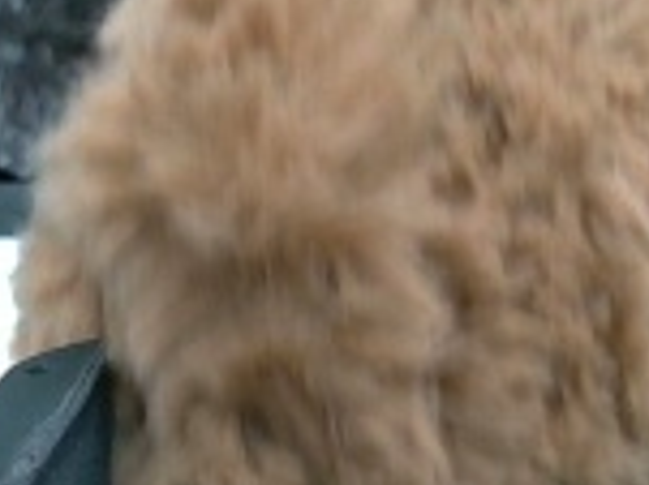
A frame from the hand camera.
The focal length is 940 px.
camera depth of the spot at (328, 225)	11 cm
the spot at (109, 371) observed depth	9 cm
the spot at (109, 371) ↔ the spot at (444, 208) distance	4 cm
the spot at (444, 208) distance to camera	9 cm
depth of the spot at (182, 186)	11 cm
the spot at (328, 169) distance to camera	11 cm
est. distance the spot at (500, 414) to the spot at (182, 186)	5 cm
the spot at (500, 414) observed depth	9 cm
